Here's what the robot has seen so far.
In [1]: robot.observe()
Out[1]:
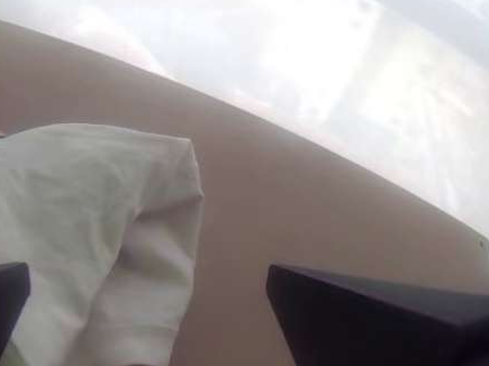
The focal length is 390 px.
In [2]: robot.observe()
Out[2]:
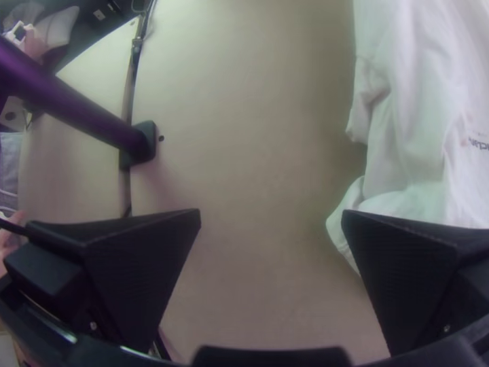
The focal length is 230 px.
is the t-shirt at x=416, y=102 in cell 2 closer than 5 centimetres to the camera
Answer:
no
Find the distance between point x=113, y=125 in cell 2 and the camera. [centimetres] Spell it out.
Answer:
nineteen centimetres
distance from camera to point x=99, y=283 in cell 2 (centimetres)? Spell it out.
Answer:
five centimetres
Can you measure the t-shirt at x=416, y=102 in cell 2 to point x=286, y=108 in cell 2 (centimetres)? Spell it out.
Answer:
eleven centimetres
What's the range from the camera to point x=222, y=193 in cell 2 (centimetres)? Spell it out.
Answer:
twenty-one centimetres
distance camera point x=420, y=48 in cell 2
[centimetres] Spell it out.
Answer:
twelve centimetres
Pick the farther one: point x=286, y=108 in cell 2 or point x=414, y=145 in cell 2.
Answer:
point x=286, y=108 in cell 2
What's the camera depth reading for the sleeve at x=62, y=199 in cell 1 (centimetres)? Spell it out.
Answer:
twenty-two centimetres
